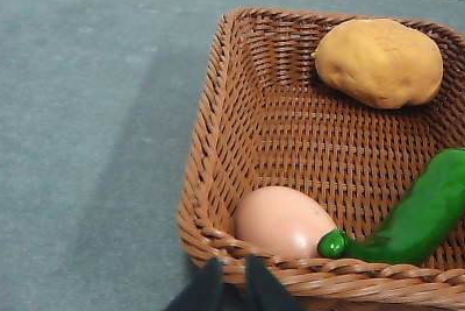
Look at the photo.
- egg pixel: (x=283, y=221)
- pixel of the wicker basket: (x=250, y=92)
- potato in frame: True
